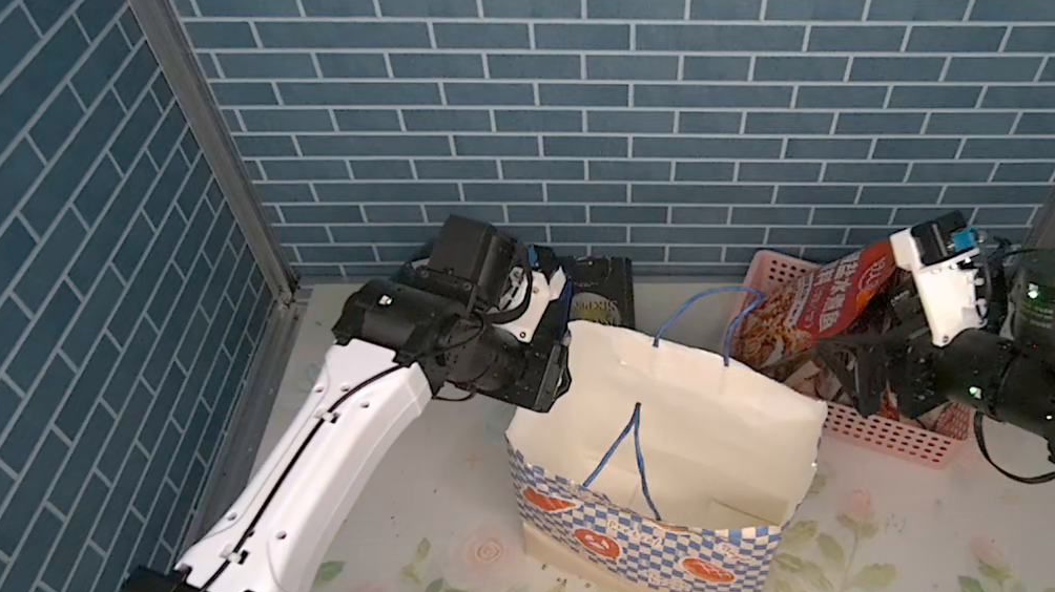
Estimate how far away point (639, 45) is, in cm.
97.1
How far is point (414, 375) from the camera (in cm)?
51.7
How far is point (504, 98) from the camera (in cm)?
102.8
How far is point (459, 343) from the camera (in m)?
0.562
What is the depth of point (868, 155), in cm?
109.9
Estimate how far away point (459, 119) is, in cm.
105.2
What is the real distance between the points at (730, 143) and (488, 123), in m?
0.337
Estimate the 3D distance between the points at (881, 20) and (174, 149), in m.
0.900
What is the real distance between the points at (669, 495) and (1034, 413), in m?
0.531
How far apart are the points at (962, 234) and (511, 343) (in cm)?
37.1
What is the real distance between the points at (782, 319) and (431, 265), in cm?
59.1
